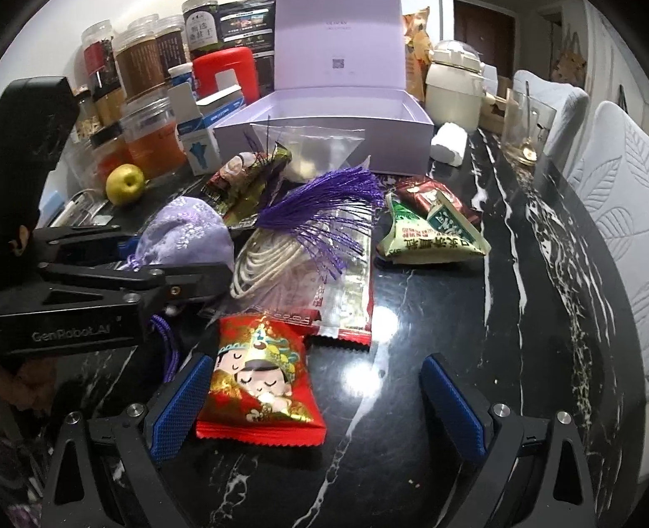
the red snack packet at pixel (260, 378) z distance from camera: 3.2 in
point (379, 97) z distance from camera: 14.0 in
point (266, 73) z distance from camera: 14.5 in
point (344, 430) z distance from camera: 3.7 in
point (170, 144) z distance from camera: 9.9 in
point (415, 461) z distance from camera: 3.2 in
